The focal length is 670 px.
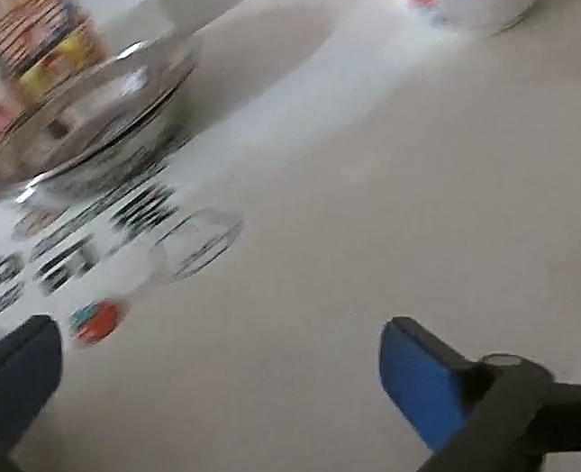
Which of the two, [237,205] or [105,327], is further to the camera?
[237,205]

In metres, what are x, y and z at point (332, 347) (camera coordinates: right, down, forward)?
(0.014, 0.036, 0.216)

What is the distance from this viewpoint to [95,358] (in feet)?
0.847

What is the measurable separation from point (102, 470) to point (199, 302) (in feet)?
0.256

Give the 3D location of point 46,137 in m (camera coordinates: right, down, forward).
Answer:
(-0.163, -0.065, 0.423)

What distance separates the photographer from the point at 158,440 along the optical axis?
214 millimetres

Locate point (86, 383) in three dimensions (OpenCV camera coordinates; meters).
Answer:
(-0.078, 0.059, 0.249)

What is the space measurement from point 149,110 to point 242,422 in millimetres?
194

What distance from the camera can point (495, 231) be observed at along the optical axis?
22.2cm

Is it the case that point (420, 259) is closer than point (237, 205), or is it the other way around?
point (420, 259)

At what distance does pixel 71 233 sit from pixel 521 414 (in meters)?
0.302

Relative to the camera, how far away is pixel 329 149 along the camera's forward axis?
1.002 ft

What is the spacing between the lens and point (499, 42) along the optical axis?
310mm

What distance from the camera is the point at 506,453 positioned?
0.072 m

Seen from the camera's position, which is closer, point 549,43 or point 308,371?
point 308,371

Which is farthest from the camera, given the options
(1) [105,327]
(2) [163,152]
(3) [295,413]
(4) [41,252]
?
(2) [163,152]

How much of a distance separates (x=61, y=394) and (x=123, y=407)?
0.035 meters

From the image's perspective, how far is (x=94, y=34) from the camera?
472 millimetres

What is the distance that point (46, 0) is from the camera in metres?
0.450

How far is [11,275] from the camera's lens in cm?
33.6

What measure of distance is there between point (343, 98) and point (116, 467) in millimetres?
212

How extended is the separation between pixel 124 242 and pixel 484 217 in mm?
171

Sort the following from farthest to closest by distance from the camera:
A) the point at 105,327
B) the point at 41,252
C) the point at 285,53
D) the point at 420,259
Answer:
the point at 285,53
the point at 41,252
the point at 105,327
the point at 420,259
